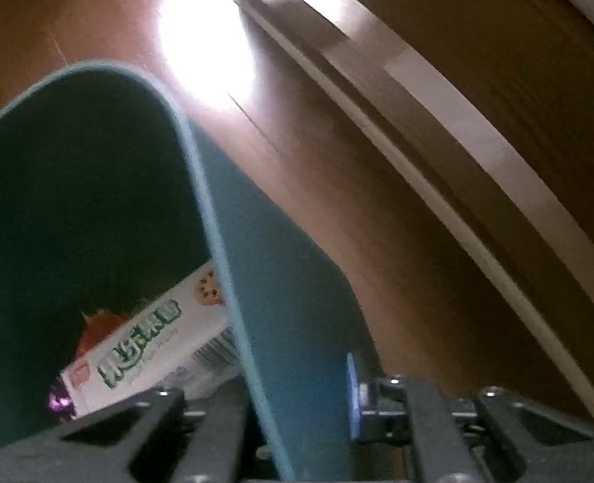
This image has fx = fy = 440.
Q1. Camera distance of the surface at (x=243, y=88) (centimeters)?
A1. 49.7 centimeters or so.

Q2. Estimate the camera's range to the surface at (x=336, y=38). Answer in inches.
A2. The surface at (x=336, y=38) sits about 18.6 inches away.

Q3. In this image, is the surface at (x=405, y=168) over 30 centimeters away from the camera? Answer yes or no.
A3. Yes.

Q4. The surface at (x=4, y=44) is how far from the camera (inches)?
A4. It's 23.2 inches away.

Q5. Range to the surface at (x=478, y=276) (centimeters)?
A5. Estimated at 40.8 centimeters.

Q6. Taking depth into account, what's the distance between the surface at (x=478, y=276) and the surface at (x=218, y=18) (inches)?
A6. My estimate is 18.2 inches.

